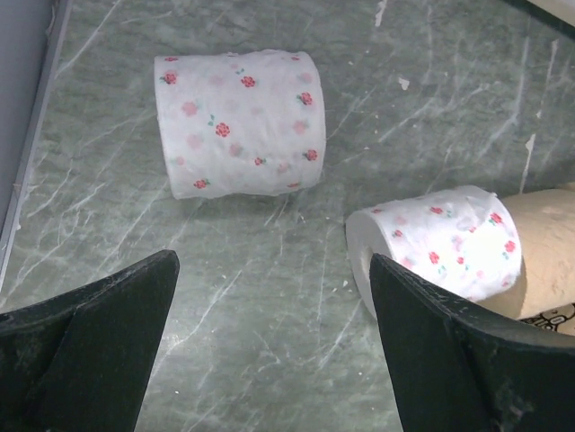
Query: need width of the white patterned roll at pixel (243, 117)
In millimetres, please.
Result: About 112 mm
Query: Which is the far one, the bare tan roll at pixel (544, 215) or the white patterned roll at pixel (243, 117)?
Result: The bare tan roll
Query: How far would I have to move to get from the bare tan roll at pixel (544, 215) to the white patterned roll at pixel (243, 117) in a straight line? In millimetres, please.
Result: About 286 mm
